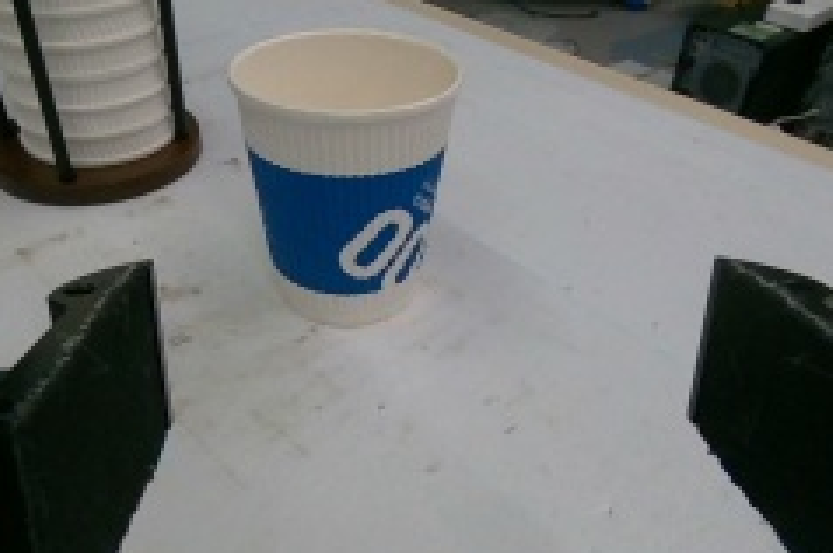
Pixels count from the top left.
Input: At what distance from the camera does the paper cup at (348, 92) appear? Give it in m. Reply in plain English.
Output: 0.299 metres from the camera.
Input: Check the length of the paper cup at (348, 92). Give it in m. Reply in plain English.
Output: Around 0.108 metres, longest side.
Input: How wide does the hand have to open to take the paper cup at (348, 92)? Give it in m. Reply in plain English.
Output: 0.065 metres wide.
